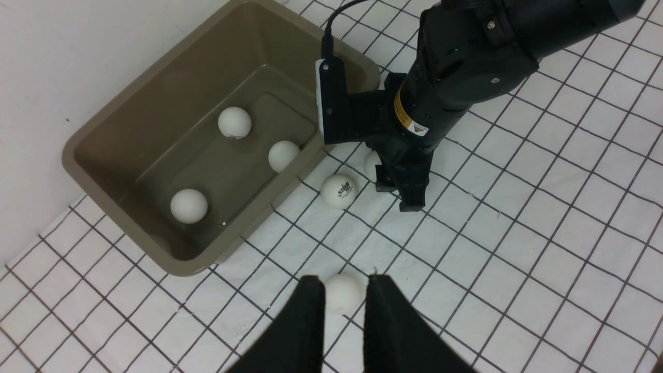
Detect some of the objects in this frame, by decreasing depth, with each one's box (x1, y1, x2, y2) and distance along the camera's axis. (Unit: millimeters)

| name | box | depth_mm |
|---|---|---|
| brown plastic bin | [63, 0, 380, 276] | 574 |
| white ball | [218, 107, 252, 139] | 558 |
| white ball | [268, 141, 300, 173] | 532 |
| white ball | [170, 189, 208, 224] | 516 |
| white ball | [321, 174, 357, 209] | 503 |
| white ball | [324, 274, 364, 316] | 456 |

